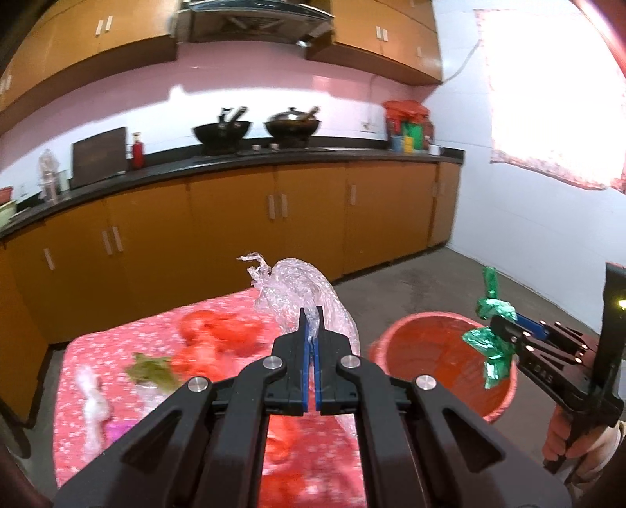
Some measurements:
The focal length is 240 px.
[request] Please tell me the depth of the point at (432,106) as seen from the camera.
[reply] Approximately 165.4 cm.
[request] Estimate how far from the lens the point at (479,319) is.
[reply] Approximately 108.1 cm.
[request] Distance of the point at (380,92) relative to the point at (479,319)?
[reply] Approximately 186.2 cm.
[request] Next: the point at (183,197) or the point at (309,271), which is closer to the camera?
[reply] The point at (309,271).
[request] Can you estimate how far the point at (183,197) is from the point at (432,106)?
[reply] Approximately 208.1 cm.
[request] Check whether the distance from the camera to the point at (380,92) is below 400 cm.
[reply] Yes.
